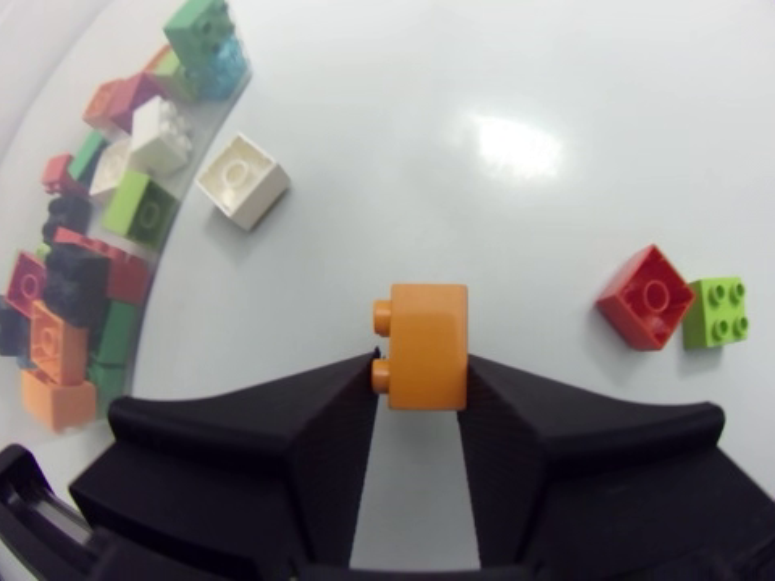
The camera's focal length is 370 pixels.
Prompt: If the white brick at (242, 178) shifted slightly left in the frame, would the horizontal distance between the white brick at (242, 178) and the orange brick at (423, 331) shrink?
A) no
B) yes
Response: A

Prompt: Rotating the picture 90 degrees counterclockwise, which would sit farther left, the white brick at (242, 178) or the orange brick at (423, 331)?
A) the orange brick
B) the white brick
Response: B

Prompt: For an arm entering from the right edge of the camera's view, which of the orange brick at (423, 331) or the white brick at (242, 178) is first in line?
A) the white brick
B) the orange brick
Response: B

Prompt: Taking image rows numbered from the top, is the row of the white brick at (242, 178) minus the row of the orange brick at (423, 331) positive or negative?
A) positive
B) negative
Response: B

